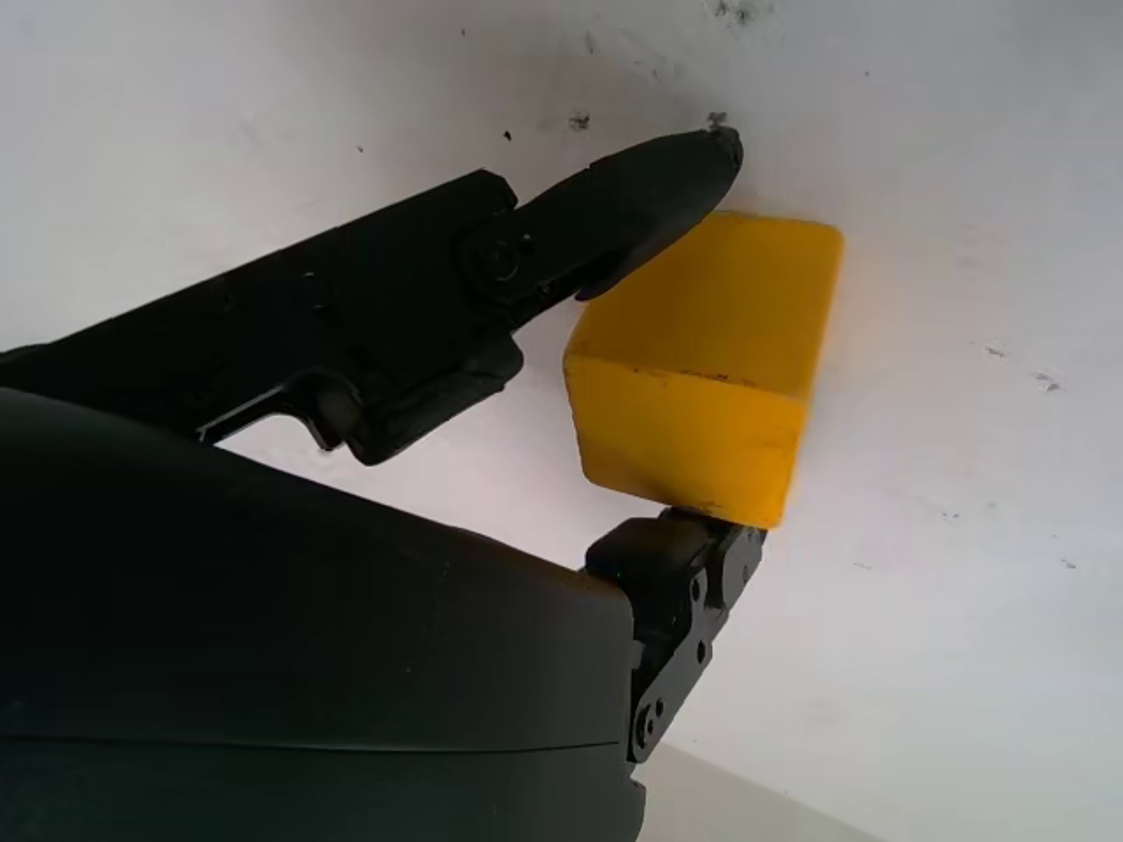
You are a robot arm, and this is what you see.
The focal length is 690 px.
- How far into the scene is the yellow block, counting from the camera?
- I'd estimate 12.6 cm.
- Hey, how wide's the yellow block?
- Close to 4.4 cm.
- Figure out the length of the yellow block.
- It's about 6.2 cm long.
